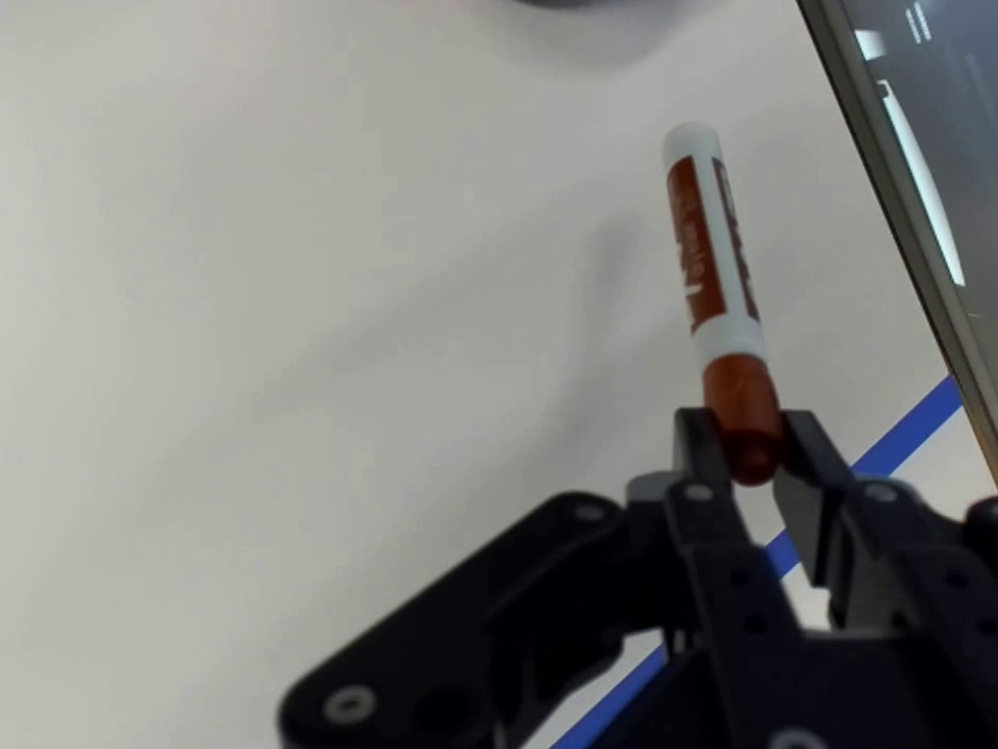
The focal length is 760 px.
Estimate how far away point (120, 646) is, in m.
0.280
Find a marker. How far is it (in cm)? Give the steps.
Location: (715, 277)
Edges: (690, 310), (754, 296)
Span in the image = sqrt((754 - 690)^2 + (310 - 296)^2) = 66 px
Physical span: about 1.6 cm
Distance from the camera = focal length * physical span / span in the image = 760 * 1.6 / 66 = 18.4 cm
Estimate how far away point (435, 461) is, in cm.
31.9
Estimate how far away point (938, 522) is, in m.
0.125
